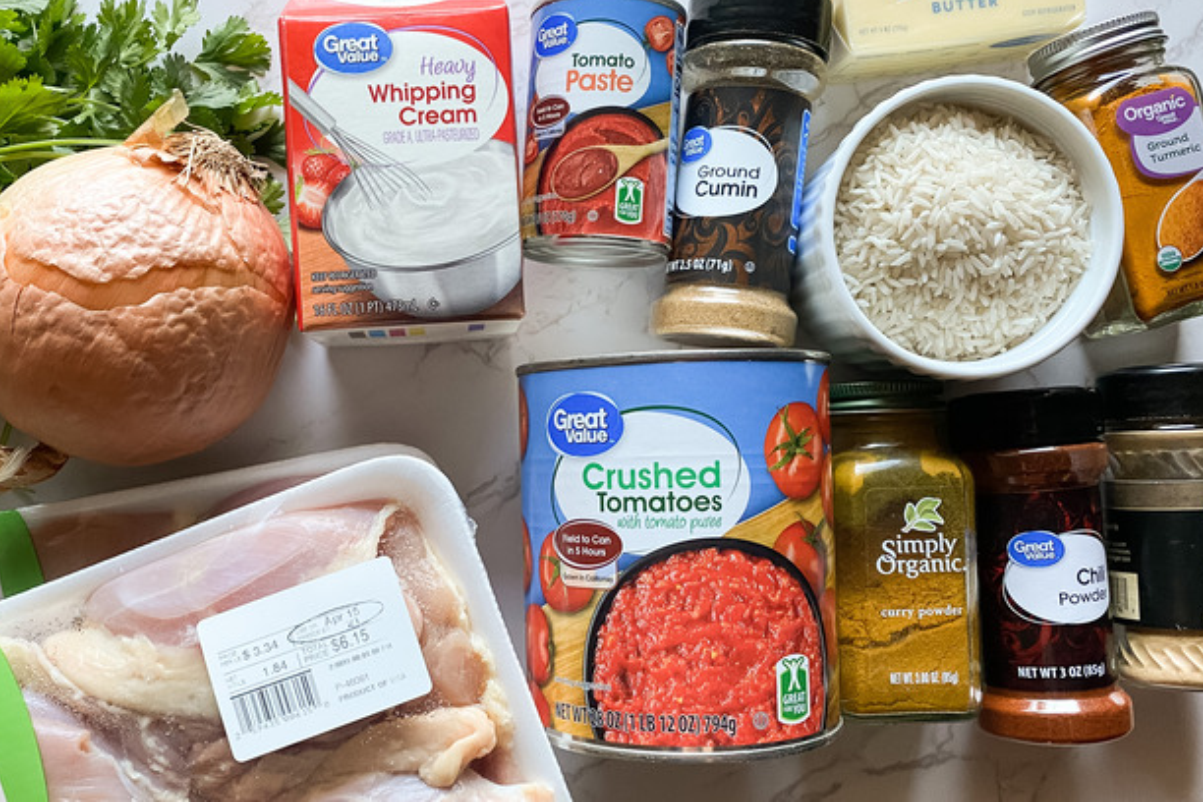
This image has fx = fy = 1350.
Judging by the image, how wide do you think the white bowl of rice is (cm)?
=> roughly 10.2cm
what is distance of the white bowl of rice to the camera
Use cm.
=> roughly 39.6cm
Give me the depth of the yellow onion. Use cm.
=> roughly 37.1cm
